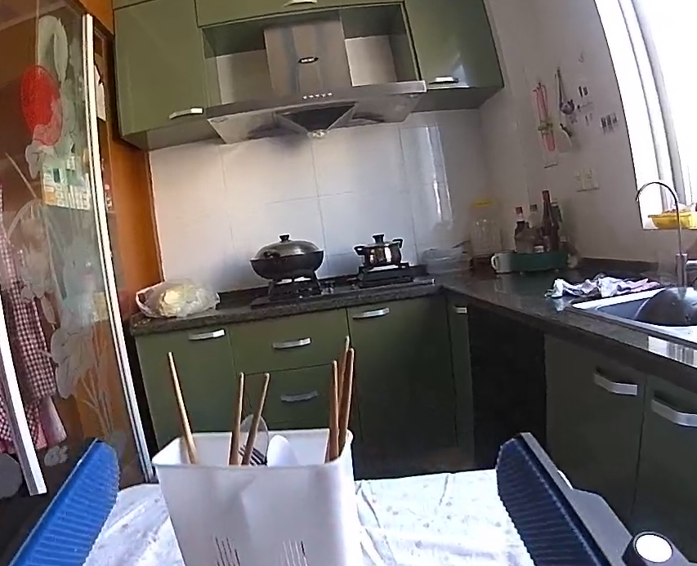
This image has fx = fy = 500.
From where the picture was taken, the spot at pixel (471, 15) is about 210.0 centimetres away.
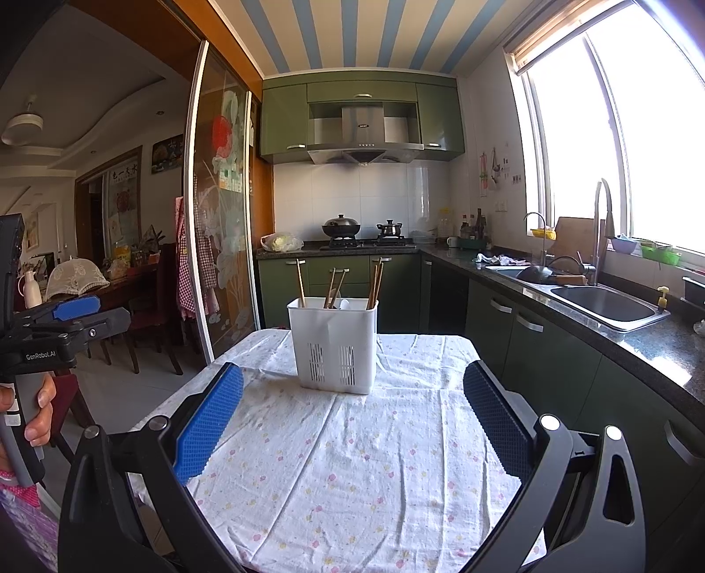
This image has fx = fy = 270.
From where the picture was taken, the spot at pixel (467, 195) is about 209.9 centimetres away.
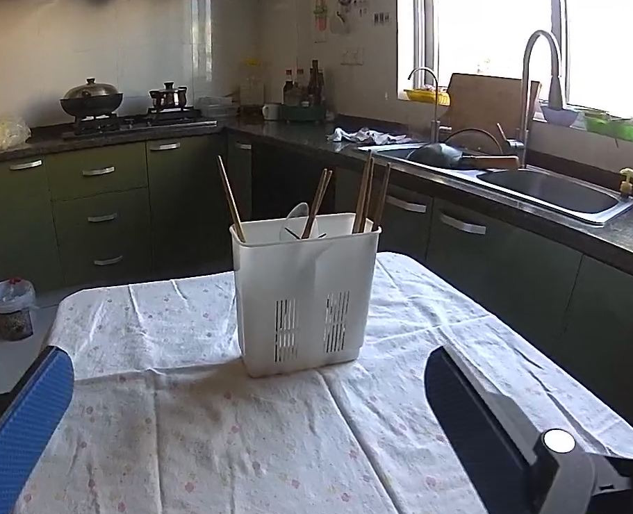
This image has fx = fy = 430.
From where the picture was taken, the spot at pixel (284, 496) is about 30.7 centimetres away.
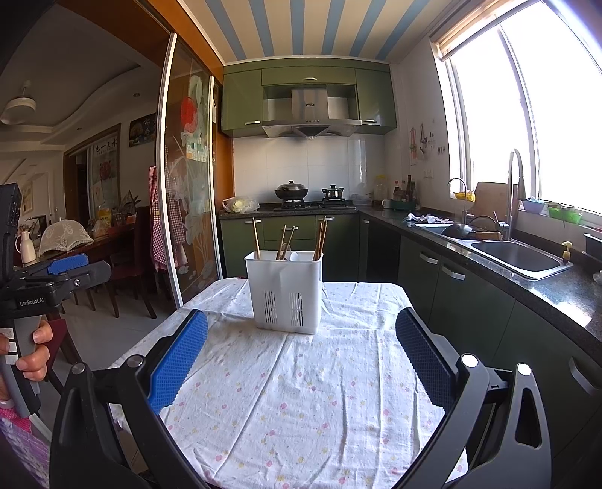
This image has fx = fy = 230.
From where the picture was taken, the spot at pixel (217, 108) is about 187.8 centimetres away.
